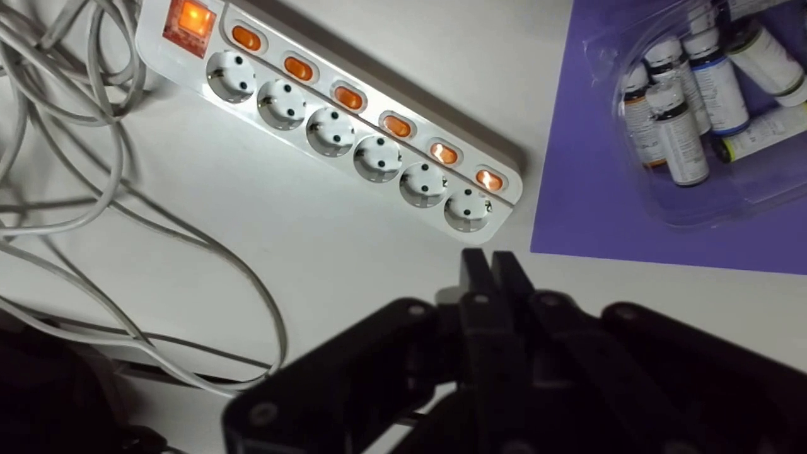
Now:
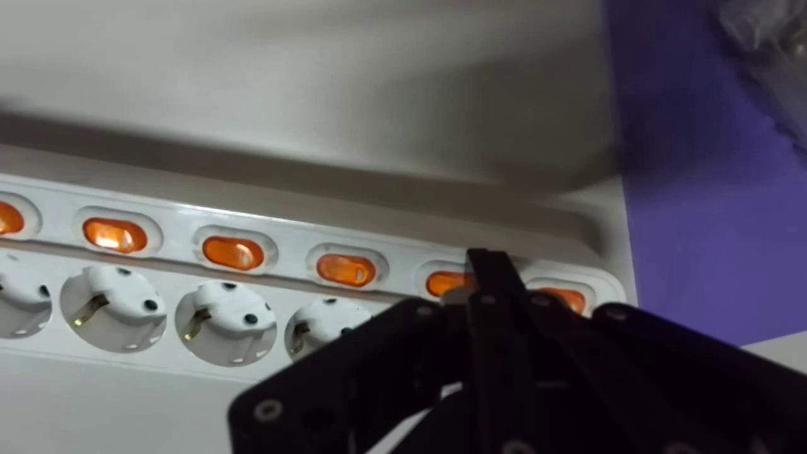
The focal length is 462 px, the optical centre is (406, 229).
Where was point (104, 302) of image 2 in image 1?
[269, 102]
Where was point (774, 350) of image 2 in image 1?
[598, 265]
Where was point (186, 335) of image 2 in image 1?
[307, 132]
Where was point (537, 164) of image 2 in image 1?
[507, 112]
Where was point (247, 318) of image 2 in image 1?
[335, 137]
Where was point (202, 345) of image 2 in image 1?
[311, 140]
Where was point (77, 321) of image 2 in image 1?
[259, 105]
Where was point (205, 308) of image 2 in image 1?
[317, 123]
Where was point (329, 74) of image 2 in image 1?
[421, 28]
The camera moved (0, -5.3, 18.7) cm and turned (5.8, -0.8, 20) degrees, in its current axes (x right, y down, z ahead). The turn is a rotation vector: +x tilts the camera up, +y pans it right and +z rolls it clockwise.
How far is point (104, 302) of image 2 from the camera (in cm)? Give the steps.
Match in image 1: (269, 102)
Lens distortion: small
With the camera's turn undone = (269, 102) rotated by (-5.8, 0.8, -20) degrees = (252, 202)
Disparity in x = 252 - 104 = 148 px
Pixels from centre = 252 - 406 = -154 px
Depth = (focal length * move right - pixels from centre * move ahead) / disparity = (462 * 0 - (-154) * 18.7) / 148 = (0 - (-2879.8)) / 148 = 2879.8 / 148 = 19.5 cm
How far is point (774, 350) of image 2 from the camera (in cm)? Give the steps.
Match in image 1: (598, 265)
Lens distortion: small
With the camera's turn undone = (598, 265) rotated by (-5.8, 0.8, -20) degrees = (615, 242)
Disparity in x = 615 - 774 = -159 px
Pixels from centre = 615 - 406 = 209 px
Depth = (focal length * move right - pixels from centre * move ahead) / disparity = (462 * 0 - 209 * 18.7) / (-159) = (0 - 3908.3) / (-159) = -3908.3 / (-159) = 24.6 cm
